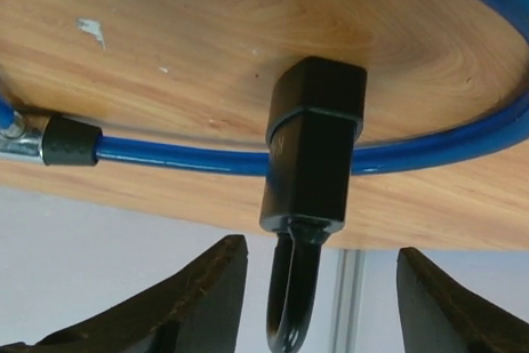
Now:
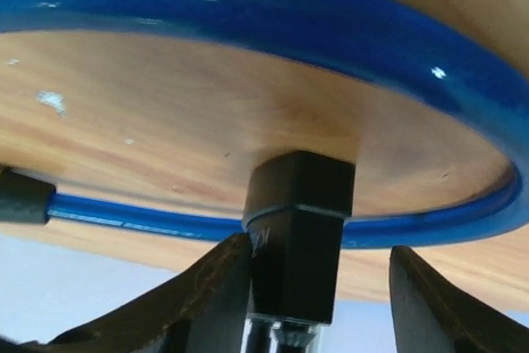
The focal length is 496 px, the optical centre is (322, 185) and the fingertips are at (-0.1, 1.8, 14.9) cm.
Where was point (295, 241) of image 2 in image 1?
[305, 143]
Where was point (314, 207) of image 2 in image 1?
[325, 109]
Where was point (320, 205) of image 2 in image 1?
[331, 107]
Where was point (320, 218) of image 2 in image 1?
[331, 120]
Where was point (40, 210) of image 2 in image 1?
[89, 152]
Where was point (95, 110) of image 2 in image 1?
[131, 36]
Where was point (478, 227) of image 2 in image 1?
[503, 136]
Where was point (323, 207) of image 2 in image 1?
[335, 110]
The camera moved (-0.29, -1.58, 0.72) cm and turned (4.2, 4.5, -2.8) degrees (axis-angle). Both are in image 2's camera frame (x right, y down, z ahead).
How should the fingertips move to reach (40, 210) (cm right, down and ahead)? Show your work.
Same point in image 1: (89, 152)
Lens distortion: small
Corrected for the turn = (89, 152) rotated by (-4.2, -4.5, 2.8) degrees = (41, 175)
Parallax in y = 175 − 210 = -35 px
Pixels from centre = 175 − 185 = -10 px
Depth = (focal length × move down − pixels from centre × move ahead) / parallax = (496 × (-1.58) − (-10) × 0.72) / (-35) = (-783.68 − (-7.2)) / (-35) = -776.48 / (-35) = 22.2 cm
Right of the camera ≈ -12.8 cm
Down from the camera ≈ 1.1 cm
Offset = (right, down, depth) − fingertips = (-12.8, 1.1, 22.2) − (-0.1, 1.8, 14.9) = (-12.7, -0.7, 7.3) cm
Between the fingers? no
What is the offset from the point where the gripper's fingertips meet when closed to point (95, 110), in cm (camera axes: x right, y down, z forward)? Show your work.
Same point in image 1: (131, 36)
Lens distortion: small
Corrected for the turn = (131, 36) rotated by (-4.2, -4.5, 2.8) degrees = (96, 60)
Parallax in y = 60 − 110 = -50 px
Pixels from centre = 60 − 185 = -125 px
Depth = (focal length × move down − pixels from centre × move ahead) / parallax = (496 × (-1.58) − (-125) × 0.72) / (-50) = (-783.68 − (-90)) / (-50) = -693.68 / (-50) = 13.9 cm
Right of the camera = (x − centre x) × depth / focal length = (95 − 322) × 13.9 / 496 = -6.4 cm
Down from the camera = (y − centre y) × depth / focal length = (110 − 185) × 13.9 / 496 = -2.1 cm
Offset = (right, down, depth) − fingertips = (-6.4, -2.1, 13.9) − (-0.1, 1.8, 14.9) = (-6.3, -3.9, -1.0) cm
Between the fingers? no
